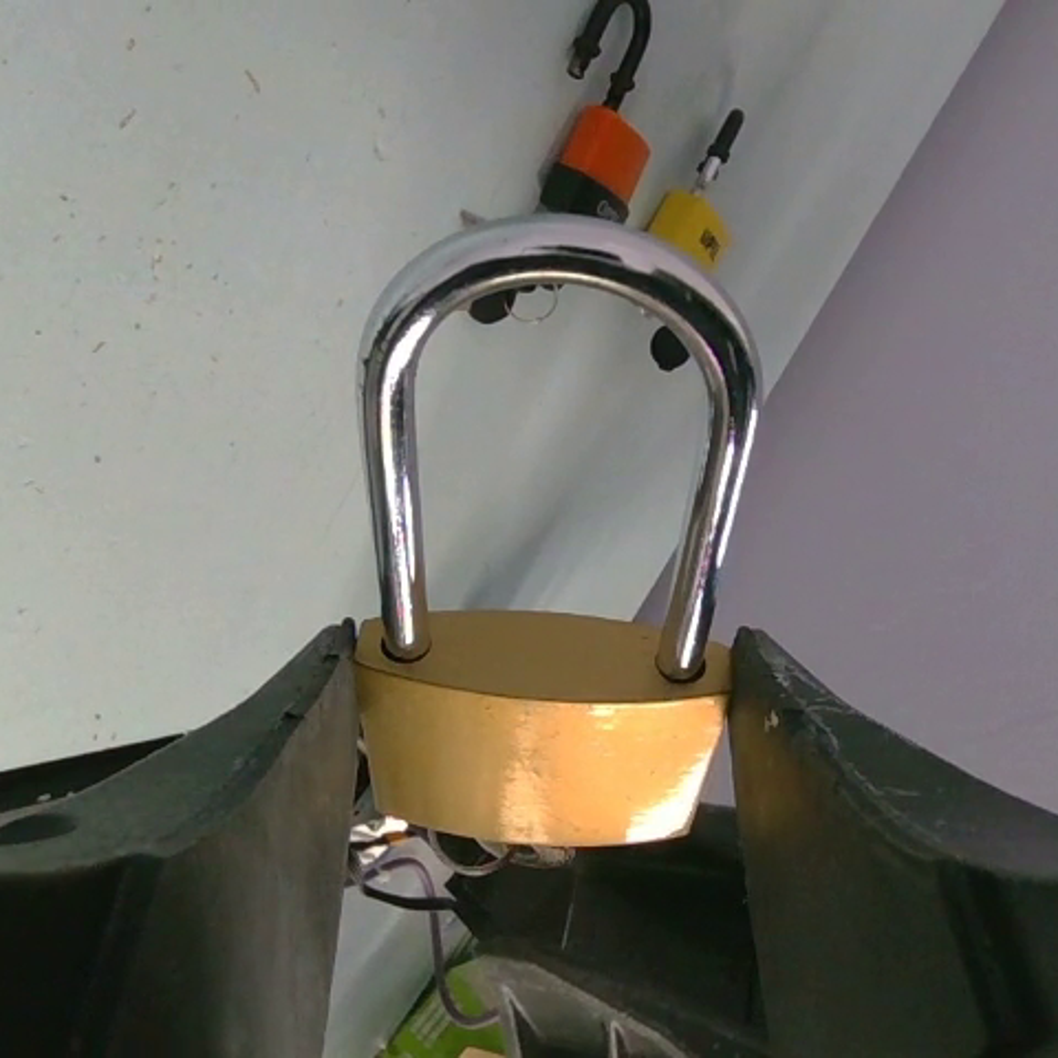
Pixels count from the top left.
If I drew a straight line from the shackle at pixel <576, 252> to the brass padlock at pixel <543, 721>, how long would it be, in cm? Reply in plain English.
Straight-line distance, the shackle at pixel <576, 252> to the brass padlock at pixel <543, 721>: 6.2 cm.
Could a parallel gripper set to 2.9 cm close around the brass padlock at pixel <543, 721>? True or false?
false
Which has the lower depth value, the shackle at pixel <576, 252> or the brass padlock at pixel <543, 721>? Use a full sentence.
Between the brass padlock at pixel <543, 721> and the shackle at pixel <576, 252>, the nearer to the camera turns out to be the shackle.
